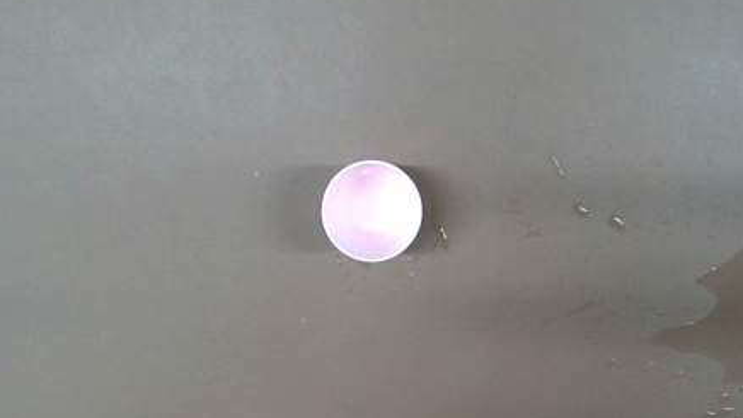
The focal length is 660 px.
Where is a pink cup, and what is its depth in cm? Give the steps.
Position in the image: (372, 209)
Edges: (321, 211), (421, 211)
Size in the image = 421 - 321 = 100 px
Physical size ≈ 8.3 cm
Depth = focal length × physical size / size in the image = 660 × 8.3 / 100 = 54.8 cm
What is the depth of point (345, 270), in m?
0.598
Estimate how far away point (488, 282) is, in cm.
59.9
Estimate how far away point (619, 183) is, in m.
0.577
